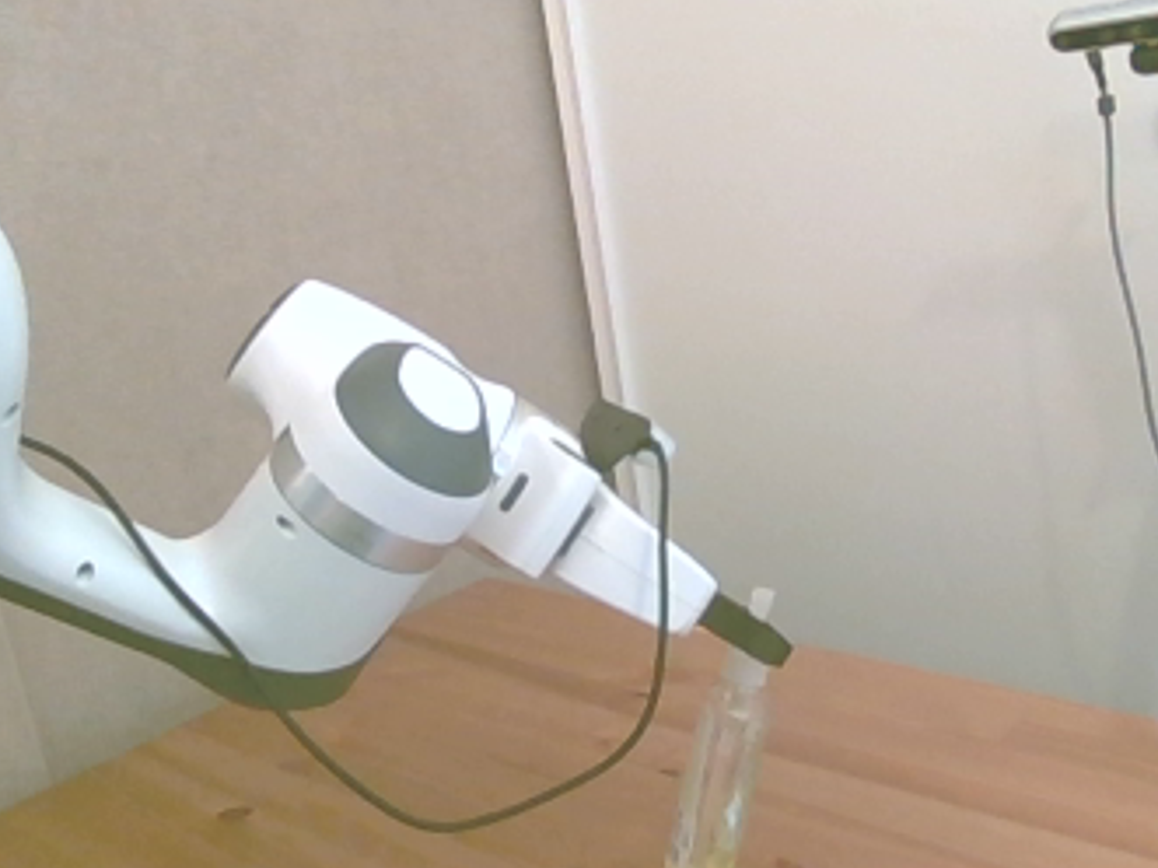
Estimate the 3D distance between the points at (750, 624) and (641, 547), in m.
0.137
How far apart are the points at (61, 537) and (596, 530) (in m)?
0.244
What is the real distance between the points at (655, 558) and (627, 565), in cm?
1.5
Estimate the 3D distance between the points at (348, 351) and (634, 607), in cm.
18.8
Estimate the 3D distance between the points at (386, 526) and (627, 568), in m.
0.130
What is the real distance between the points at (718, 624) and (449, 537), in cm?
20.4
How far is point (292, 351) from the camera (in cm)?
66.4
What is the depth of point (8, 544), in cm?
54.1
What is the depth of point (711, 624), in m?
0.790
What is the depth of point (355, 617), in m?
0.636
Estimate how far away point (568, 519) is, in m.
0.687
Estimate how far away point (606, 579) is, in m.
0.689
